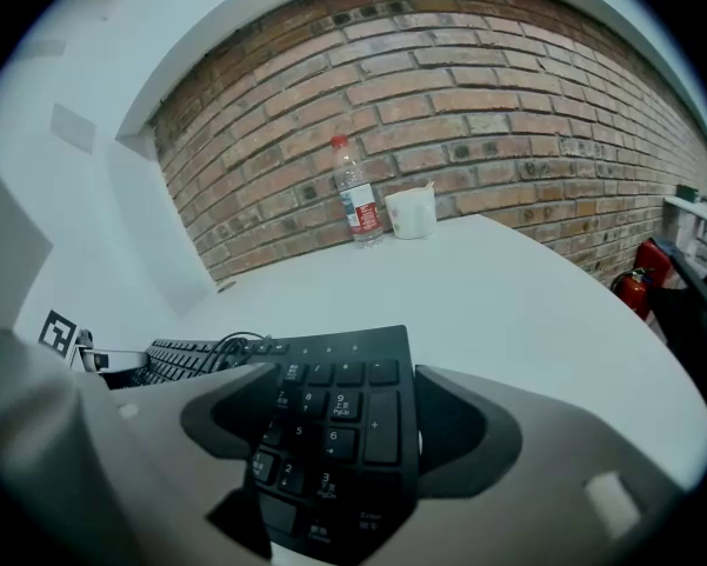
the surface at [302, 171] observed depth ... 37.1 cm.
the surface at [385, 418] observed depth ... 6.9 cm.
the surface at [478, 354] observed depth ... 11.2 cm.
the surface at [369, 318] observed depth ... 18.4 cm.
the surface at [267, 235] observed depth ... 46.4 cm.
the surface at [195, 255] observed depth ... 52.4 cm.
